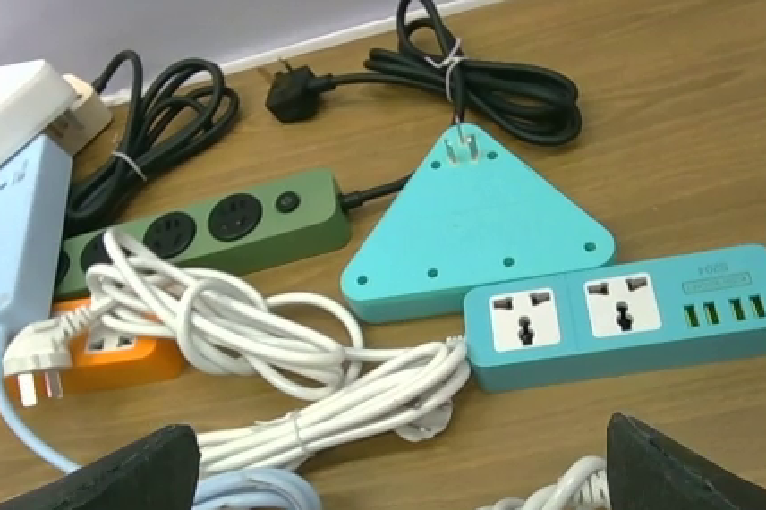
With only rightward moves allowed in the camera's view, which of the orange power strip seen at (108,358) or the dark green power strip seen at (280,222) should be moved to close the gap between them? Format: JSON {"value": "the orange power strip"}
If someone meant to list the orange power strip seen at (108,358) and the dark green power strip seen at (280,222) from left to right but mistakenly went right to left, which would they name first, the orange power strip seen at (108,358) or the dark green power strip seen at (280,222)? Format: JSON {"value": "the dark green power strip"}
